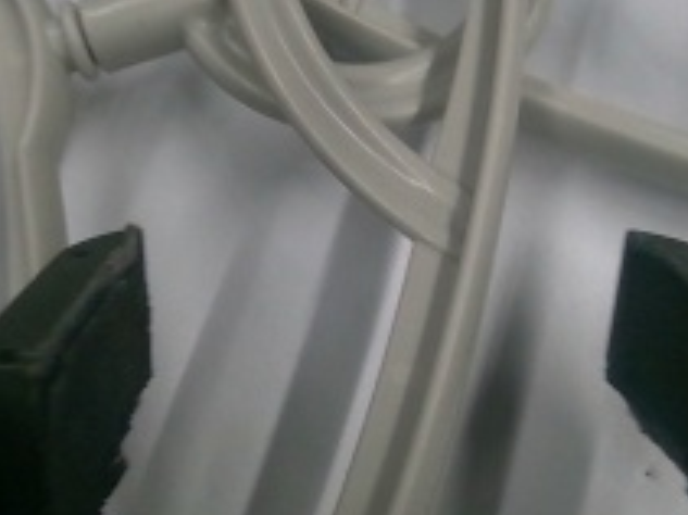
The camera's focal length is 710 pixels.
Operator: Point (105, 461) — depth (centimetres)?
Robot: 7.5 centimetres
Operator: depth from camera for point (135, 99)
I need it in centimetres.
Robot: 13.6 centimetres
Operator: I want to know how far point (119, 83) is from the camera. I need it in centimetres.
Robot: 13.7 centimetres
Operator: the depth at point (526, 268) (centimetres)?
Robot: 12.5 centimetres
Operator: What's the camera depth reading for point (340, 187) (centimetres)?
Robot: 12.9 centimetres
Operator: Distance of point (282, 347) from camera < 6 centimetres? (Y/N)
Robot: N
Operator: How far back from the lens is point (686, 190) (centimetres)?
Robot: 12.3 centimetres
Operator: Measure the straight-line distance from point (282, 347) to point (119, 83). I need it in centimetres.
Robot: 6.2 centimetres
